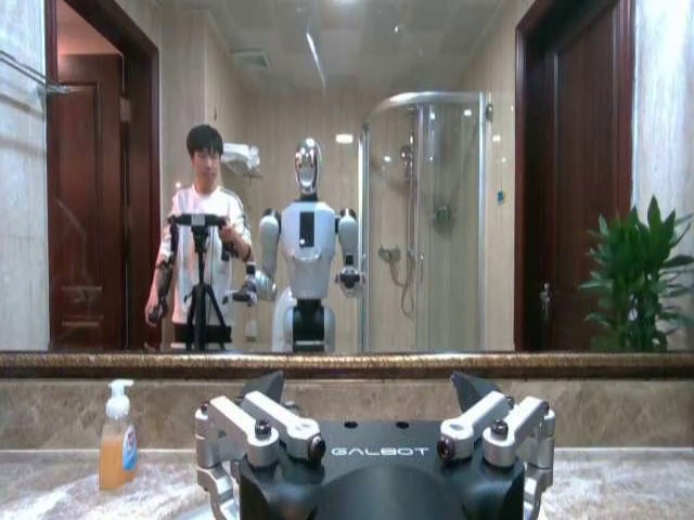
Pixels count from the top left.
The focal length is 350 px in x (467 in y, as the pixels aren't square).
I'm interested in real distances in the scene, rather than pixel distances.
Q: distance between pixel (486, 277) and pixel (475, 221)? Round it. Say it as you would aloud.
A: Thirty-seven centimetres
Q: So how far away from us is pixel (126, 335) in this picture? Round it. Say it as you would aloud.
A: Two hundred fifteen centimetres
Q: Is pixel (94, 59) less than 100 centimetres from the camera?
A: No
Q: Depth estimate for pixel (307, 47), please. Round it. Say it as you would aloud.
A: Two hundred sixty centimetres
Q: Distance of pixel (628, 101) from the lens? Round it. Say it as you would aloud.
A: One hundred twenty centimetres
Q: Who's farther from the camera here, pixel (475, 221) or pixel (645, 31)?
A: Pixel (475, 221)
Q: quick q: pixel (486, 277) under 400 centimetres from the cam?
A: Yes
